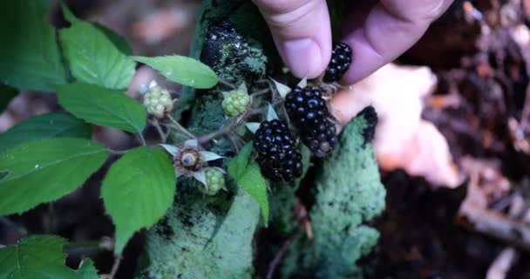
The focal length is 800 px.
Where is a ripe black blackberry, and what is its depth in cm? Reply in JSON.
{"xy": [311, 119], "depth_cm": 26.7}
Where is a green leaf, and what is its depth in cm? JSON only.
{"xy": [138, 191], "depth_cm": 24.6}
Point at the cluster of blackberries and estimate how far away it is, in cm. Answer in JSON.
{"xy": [306, 125], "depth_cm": 27.0}
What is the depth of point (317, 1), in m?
0.26
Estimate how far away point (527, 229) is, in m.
0.40
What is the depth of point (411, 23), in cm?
28.5
